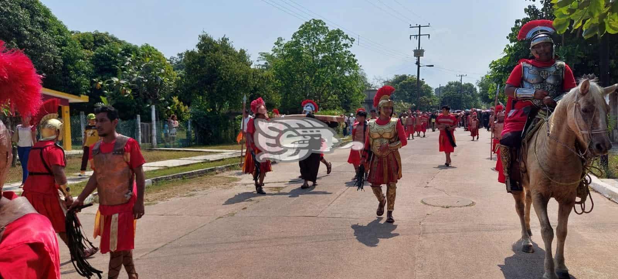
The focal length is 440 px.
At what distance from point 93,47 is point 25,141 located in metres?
27.5

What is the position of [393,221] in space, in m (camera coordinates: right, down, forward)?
(1.27, 1.23, 6.66)

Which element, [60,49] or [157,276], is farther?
[60,49]

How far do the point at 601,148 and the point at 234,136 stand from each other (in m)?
24.1

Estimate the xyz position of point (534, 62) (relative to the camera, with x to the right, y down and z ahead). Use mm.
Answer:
(2682, -910, 5285)

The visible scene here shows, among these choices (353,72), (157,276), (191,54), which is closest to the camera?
(157,276)

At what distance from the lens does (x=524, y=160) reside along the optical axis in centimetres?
500

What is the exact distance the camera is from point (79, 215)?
782cm

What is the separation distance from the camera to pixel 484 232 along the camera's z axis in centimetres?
598

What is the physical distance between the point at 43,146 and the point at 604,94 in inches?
223

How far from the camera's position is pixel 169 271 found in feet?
15.5

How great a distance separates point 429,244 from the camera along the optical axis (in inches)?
216

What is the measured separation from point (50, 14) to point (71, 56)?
2.57 meters

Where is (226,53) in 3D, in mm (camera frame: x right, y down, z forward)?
(-4913, -5108, 26453)

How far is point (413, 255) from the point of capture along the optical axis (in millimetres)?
5082

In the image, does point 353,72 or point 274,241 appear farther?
point 353,72

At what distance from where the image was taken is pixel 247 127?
9.30 m

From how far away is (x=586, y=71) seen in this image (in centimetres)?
1916

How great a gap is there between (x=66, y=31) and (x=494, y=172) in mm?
26347

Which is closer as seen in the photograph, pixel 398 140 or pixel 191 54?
pixel 398 140

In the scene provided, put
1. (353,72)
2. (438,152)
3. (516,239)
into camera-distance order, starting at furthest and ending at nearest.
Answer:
(353,72), (438,152), (516,239)

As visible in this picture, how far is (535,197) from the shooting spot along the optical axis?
14.8 feet

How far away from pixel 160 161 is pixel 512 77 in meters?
12.9
